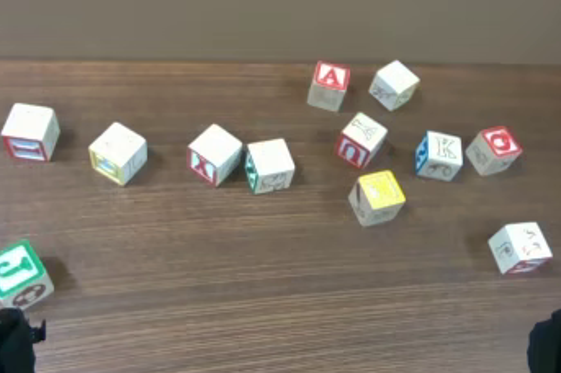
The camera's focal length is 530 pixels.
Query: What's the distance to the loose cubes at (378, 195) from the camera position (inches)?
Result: 16.0
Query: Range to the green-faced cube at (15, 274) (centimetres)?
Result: 32.7
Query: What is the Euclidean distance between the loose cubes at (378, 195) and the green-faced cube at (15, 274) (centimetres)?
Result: 25.4
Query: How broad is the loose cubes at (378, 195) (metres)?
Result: 0.039
